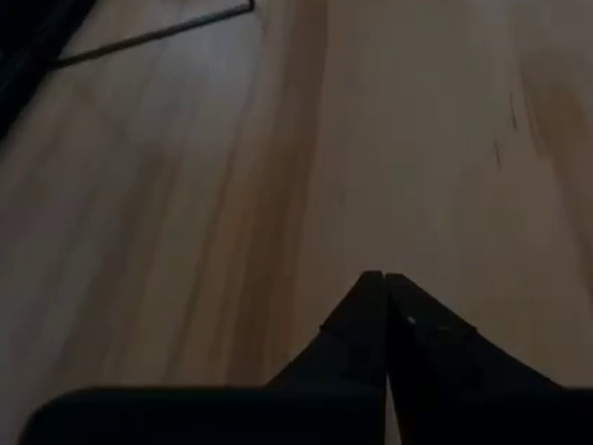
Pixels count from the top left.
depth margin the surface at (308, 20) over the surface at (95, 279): 2.9 inches
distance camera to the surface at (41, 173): 13.1 inches
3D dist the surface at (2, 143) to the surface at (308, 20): 10.1 inches
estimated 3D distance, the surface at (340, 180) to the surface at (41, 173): 8.8 inches
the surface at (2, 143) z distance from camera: 15.1 inches
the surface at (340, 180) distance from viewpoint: 8.8 inches
